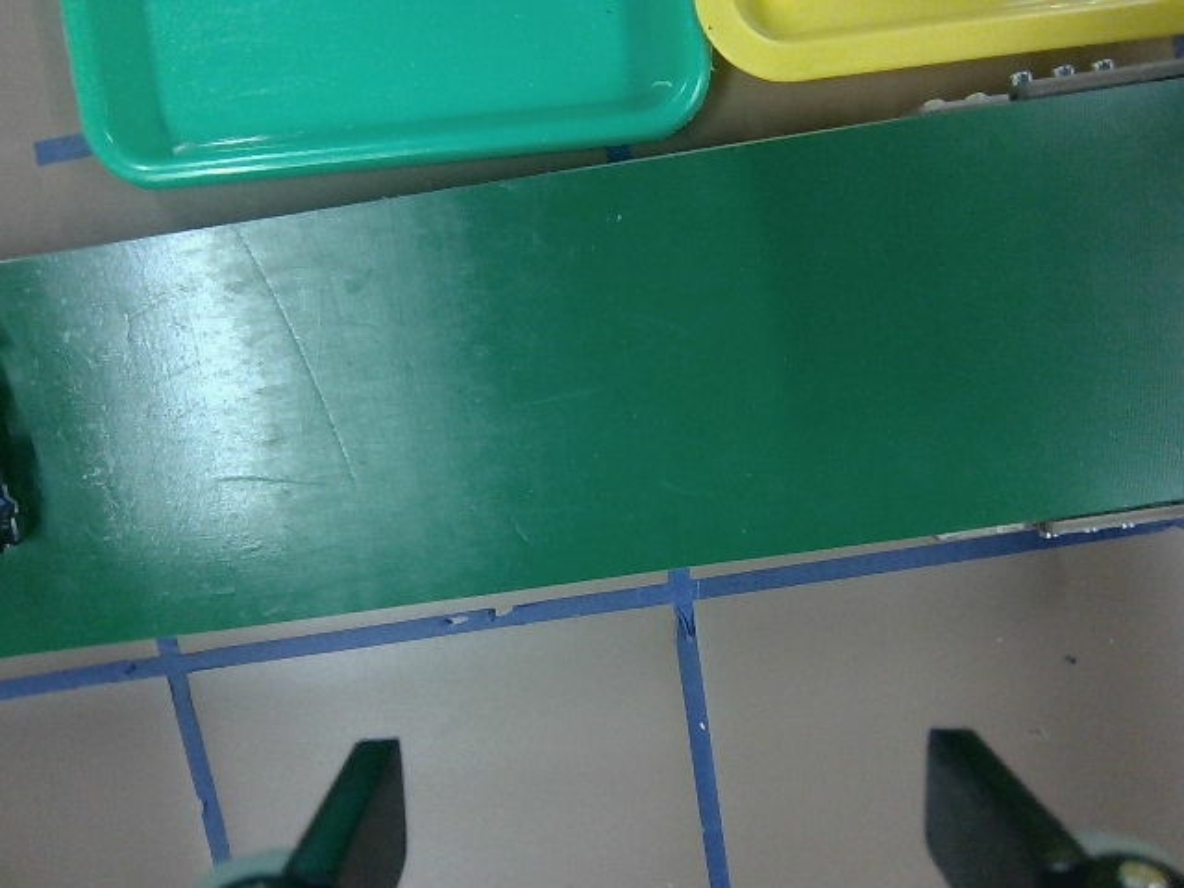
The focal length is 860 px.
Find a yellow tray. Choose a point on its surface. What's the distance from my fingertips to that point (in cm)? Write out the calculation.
Where the fingertips would meet: at (659, 753), depth ≈ 16.0 cm
Yellow tray: at (774, 37), depth ≈ 33.4 cm
Ahead = object depth - fingertip depth = 33.4 - 16.0 = 17.4 cm
Right of the fingertips ≈ 5.8 cm
Down from the fingertips ≈ -21.6 cm
Straight-line distance = sqrt(ahead^2 + right^2 + down^2) = sqrt(17.4^2 + 5.8^2 + (-21.6)^2) = 28.3 cm
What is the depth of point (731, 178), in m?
0.301
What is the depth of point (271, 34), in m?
0.358
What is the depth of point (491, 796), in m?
0.422
